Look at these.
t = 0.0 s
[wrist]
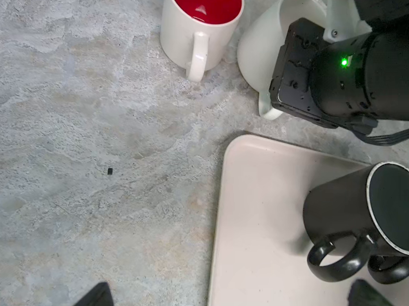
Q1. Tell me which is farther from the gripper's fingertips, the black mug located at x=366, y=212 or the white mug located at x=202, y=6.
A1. The white mug

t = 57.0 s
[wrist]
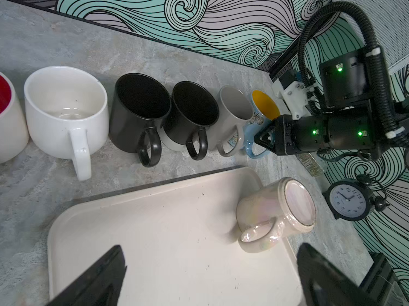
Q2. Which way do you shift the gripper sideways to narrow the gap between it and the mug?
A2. Left

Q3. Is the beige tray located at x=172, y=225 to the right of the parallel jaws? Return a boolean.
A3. False

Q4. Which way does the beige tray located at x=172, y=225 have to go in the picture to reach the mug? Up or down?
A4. Up

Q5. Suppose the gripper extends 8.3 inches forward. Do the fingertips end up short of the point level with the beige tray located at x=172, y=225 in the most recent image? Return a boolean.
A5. False

